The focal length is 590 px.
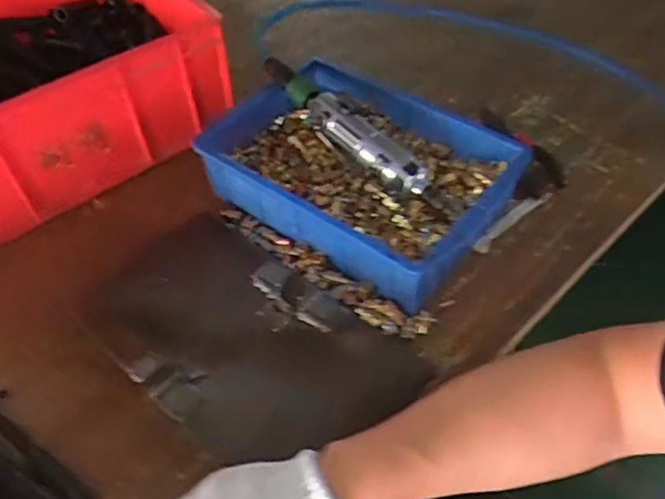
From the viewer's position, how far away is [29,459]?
1.519ft

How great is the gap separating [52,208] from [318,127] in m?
0.309

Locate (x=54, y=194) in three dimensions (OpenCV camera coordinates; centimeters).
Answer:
(-30.6, -6.0, 64.7)

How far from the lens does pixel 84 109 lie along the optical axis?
62.1 cm

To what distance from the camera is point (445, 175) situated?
63.0cm

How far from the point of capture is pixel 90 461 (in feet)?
1.577

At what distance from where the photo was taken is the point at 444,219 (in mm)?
577

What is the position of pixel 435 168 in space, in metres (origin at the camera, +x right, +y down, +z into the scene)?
(0.113, -0.089, 0.643)

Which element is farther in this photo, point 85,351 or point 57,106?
point 57,106

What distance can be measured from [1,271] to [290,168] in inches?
13.09

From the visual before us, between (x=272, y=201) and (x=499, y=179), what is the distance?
0.229m

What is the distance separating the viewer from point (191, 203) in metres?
0.663

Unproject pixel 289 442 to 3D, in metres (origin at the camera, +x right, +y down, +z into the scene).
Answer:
(-0.035, 0.158, 0.482)

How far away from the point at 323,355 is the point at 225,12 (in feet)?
3.927

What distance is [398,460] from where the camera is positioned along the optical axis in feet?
1.312

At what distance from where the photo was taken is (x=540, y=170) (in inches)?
26.66

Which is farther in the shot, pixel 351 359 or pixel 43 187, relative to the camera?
pixel 43 187

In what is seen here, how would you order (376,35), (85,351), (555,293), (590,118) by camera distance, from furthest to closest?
(376,35), (590,118), (555,293), (85,351)

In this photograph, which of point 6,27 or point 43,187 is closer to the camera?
point 43,187

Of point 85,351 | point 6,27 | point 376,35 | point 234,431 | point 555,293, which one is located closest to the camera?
point 234,431

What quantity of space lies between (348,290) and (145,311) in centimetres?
19.2

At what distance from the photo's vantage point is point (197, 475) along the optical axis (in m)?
0.471

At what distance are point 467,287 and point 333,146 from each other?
20.7cm
